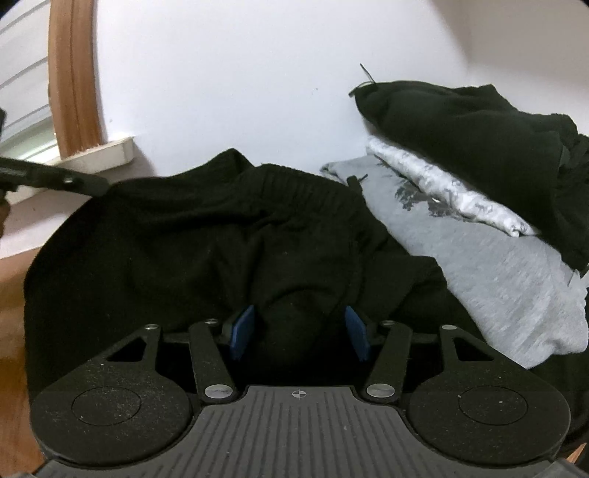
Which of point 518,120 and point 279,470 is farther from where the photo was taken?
point 518,120

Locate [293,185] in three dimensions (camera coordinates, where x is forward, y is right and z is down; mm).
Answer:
(162, -4, -38)

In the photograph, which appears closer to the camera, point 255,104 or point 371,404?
point 371,404

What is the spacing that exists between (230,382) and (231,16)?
1.212 feet

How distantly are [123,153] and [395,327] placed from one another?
1.047 feet

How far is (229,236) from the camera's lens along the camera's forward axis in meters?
0.154

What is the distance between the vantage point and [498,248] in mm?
166

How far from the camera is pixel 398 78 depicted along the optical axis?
1.118 ft

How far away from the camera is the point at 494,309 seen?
13.8 centimetres

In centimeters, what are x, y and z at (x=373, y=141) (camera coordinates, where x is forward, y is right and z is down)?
(36.0, 10.4, -15.2)

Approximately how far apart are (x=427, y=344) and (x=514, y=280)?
11.7 cm

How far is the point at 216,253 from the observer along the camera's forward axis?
149 millimetres

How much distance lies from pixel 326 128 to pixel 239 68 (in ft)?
0.469

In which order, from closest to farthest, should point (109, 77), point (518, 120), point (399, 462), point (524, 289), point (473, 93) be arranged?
point (399, 462) < point (524, 289) < point (518, 120) < point (109, 77) < point (473, 93)

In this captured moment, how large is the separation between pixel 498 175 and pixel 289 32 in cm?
29.2

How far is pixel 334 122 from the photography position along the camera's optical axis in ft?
1.159

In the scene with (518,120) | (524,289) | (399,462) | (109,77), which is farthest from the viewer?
(109,77)

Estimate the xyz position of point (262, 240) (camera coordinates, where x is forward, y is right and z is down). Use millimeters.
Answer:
(152, -20, -5)

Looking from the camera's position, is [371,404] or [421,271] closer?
[371,404]

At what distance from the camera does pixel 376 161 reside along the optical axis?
34.3 centimetres

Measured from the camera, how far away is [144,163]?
0.995 ft

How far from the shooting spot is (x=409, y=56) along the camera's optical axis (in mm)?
324

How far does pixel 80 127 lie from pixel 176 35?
0.162 metres
